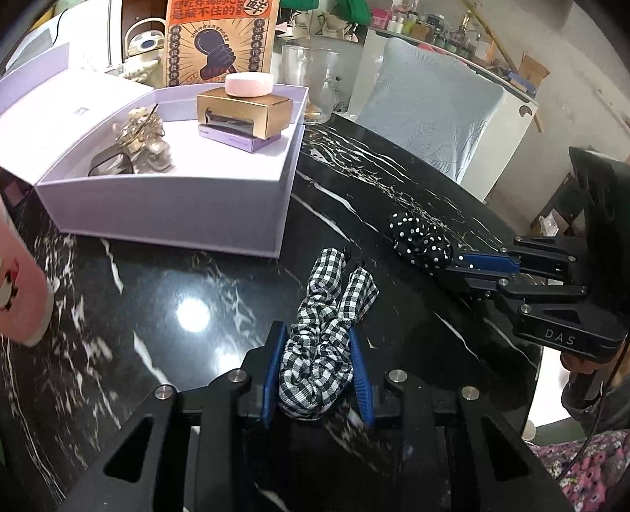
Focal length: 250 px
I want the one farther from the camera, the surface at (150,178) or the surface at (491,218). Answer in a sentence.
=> That's the surface at (491,218).
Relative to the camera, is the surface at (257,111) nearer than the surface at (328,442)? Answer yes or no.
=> no
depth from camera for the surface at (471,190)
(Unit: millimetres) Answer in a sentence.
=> I'd estimate 1325 millimeters.
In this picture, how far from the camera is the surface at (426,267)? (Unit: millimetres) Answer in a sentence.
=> I'd estimate 161 millimeters.
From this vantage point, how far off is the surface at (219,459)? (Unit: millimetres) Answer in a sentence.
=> The camera is 41 millimeters from the surface at (219,459).
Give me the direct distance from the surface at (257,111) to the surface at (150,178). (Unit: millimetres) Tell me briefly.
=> Straight line: 130 millimeters.
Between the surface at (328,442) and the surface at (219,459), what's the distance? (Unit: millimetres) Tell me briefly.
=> About 74 millimeters, straight-line.
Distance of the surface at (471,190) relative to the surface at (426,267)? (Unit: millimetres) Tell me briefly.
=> Approximately 1559 millimeters.
